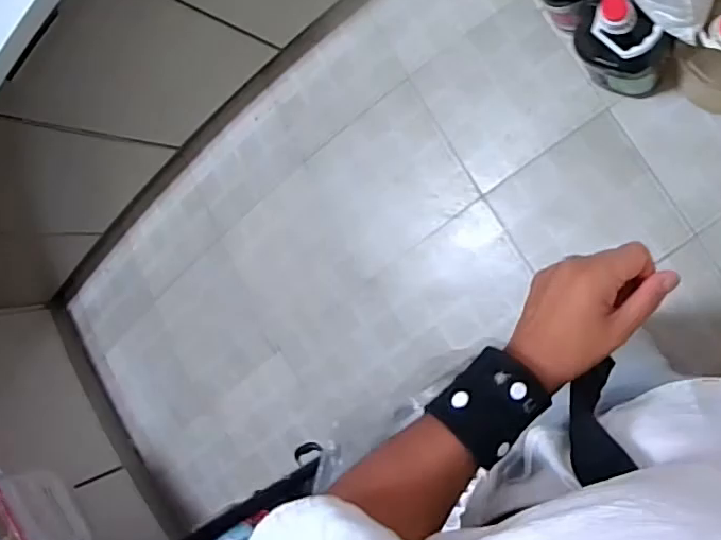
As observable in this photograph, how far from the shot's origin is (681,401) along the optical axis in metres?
0.347

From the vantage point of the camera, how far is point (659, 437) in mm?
316

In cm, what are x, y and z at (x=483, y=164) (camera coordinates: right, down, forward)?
(25.2, -21.6, 131.7)

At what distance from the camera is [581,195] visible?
1.233 metres

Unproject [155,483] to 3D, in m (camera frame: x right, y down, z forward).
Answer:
(-0.645, 0.602, 1.778)

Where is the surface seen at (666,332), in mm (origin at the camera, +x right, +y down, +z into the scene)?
(596, 132, 1186)

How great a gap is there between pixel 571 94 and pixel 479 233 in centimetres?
34.5

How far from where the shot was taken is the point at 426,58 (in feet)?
4.436

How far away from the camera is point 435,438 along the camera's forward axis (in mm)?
364

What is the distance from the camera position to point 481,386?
1.222 feet

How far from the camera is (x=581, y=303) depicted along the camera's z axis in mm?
373

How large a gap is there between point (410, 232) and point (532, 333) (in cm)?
101.1

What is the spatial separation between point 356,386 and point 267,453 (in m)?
0.327

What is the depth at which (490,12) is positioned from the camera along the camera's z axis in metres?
1.292

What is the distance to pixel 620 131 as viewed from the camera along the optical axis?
1177 millimetres
